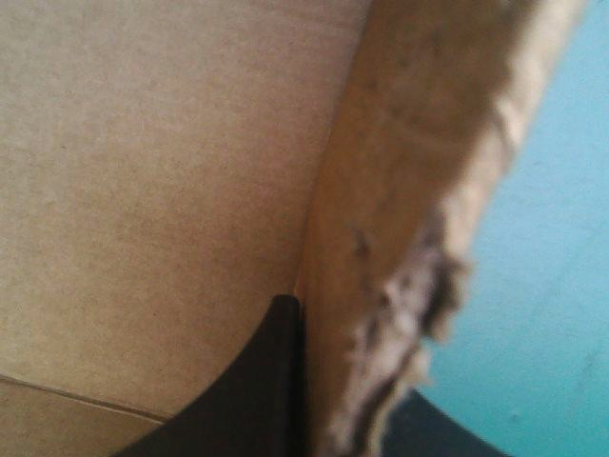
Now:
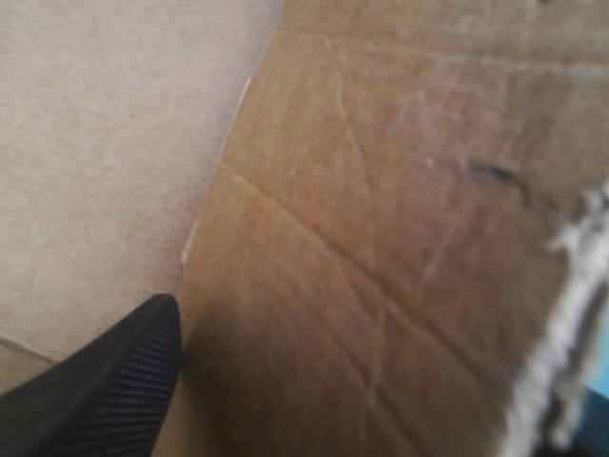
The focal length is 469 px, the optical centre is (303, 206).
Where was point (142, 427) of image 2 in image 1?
on the gripper
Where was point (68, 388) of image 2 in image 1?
on the gripper
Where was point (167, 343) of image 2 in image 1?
on the gripper
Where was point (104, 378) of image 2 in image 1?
on the gripper
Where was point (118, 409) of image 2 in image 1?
on the gripper
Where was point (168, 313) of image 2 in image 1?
on the gripper
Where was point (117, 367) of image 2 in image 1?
on the gripper
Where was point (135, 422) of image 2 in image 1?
on the gripper
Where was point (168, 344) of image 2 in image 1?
on the gripper
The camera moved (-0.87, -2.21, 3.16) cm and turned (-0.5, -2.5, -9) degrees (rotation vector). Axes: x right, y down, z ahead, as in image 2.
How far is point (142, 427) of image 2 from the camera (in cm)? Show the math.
Match in image 1: it moves with the camera, so can't triangulate
Estimated depth ≈ 9.8 cm
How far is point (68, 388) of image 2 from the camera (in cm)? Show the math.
Match in image 1: it moves with the camera, so can't triangulate
Estimated depth ≈ 7.6 cm
